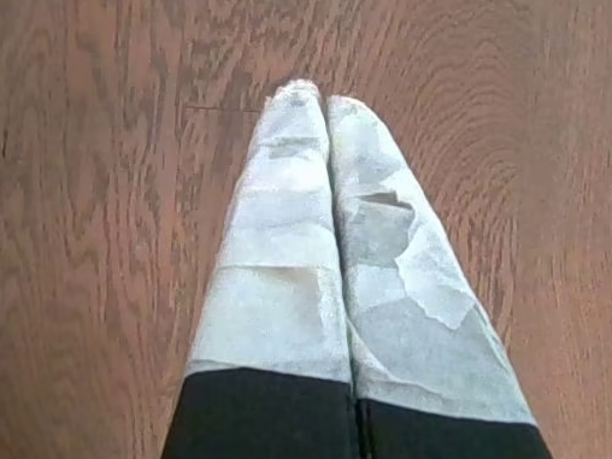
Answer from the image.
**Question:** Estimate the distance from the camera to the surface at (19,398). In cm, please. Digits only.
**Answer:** 57.0

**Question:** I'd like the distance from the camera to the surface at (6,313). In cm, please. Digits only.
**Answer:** 56.4

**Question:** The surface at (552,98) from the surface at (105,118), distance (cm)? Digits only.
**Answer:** 33.4

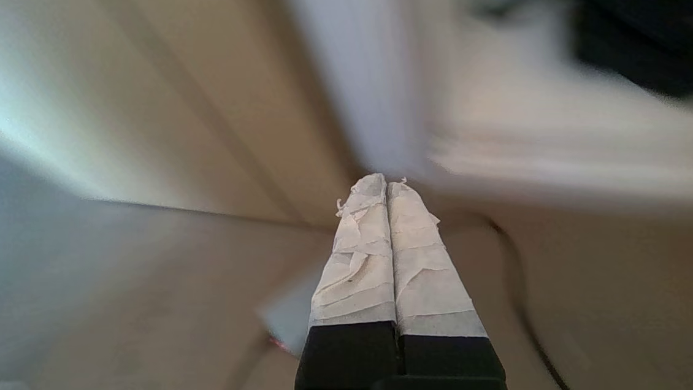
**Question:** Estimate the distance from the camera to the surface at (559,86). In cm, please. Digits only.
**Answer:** 78.5

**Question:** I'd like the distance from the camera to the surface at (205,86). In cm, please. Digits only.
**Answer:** 50.9

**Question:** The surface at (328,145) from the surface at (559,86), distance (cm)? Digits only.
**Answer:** 51.8

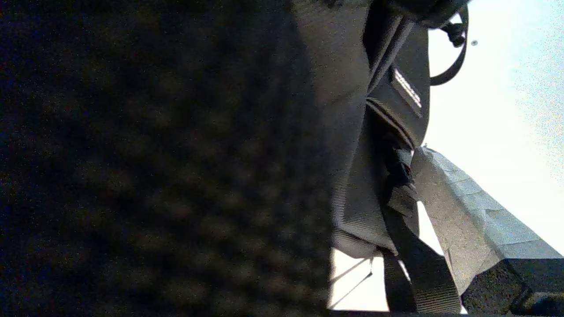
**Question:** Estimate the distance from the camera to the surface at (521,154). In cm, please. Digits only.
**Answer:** 44.4

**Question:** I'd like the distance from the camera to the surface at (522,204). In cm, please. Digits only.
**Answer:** 43.4

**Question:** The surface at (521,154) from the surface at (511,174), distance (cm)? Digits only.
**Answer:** 3.4

